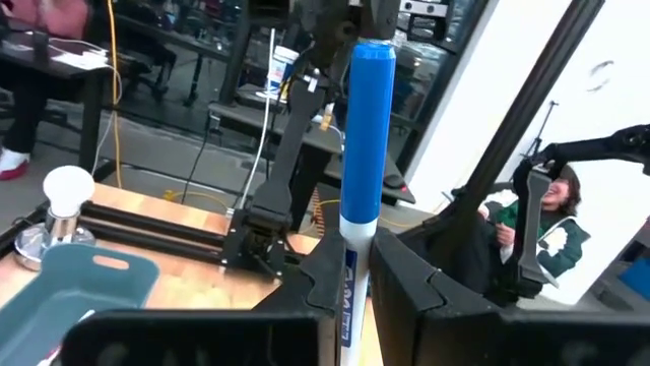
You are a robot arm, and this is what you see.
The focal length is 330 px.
At what distance from the camera does point x=332, y=254 appear (centimeters)? No need to be exact. Answer in JSON.
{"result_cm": 8}

At what distance from the camera does the blue-capped white marker at x=367, y=142 appear (centimeters)? No need to be exact. Answer in JSON.
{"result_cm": 9}

At what distance from the camera does point x=10, y=183 appear (centimeters)? No need to be exact. Answer in JSON.
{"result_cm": 170}

At what distance from the camera does point x=593, y=48 appear (centimeters)? No need to be exact. Answer in JSON.
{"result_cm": 245}

At what distance from the camera does point x=64, y=154 appear (centimeters)? No need to be exact. Answer in JSON.
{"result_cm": 208}

